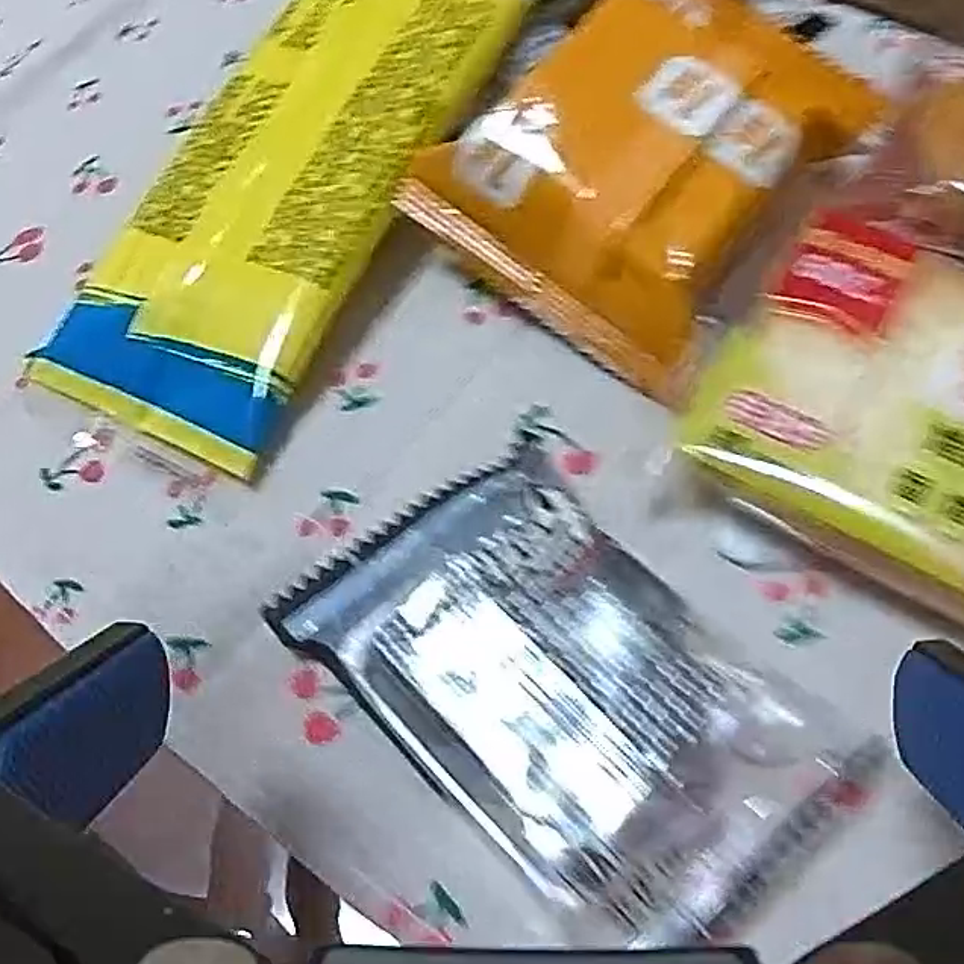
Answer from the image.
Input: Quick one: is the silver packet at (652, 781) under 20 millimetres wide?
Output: Nope
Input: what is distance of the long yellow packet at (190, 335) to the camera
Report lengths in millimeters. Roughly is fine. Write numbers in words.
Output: Two hundred twenty-three millimetres
